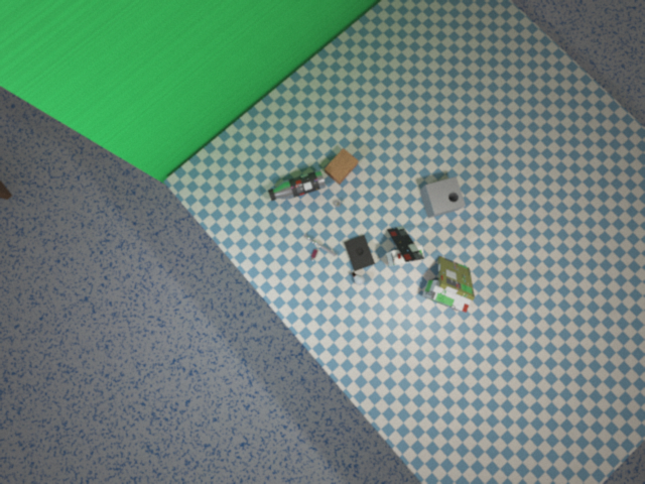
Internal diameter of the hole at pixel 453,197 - 1.0 in
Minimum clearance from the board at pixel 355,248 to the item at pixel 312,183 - 5.9 in
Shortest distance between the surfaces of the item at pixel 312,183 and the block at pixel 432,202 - 9.8 in
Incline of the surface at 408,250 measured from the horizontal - 53°
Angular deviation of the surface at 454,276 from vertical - 41°
